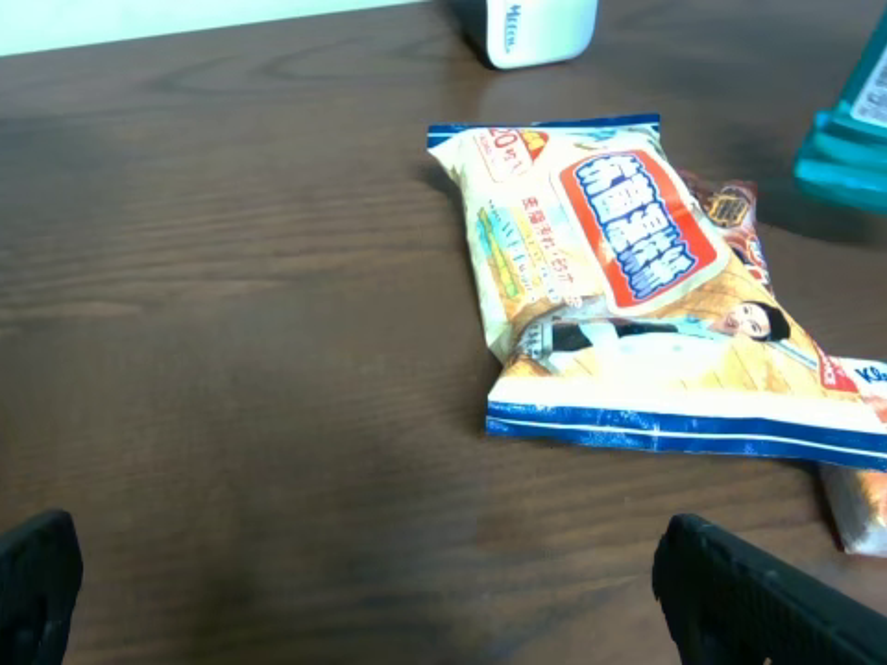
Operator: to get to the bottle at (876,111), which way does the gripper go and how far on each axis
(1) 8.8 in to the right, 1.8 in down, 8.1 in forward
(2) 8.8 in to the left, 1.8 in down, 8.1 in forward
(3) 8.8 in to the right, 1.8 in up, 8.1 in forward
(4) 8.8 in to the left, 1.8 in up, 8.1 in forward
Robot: (3) 8.8 in to the right, 1.8 in up, 8.1 in forward
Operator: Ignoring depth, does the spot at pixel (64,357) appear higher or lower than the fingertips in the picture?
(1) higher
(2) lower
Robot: (1) higher
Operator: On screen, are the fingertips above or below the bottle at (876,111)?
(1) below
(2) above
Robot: (1) below
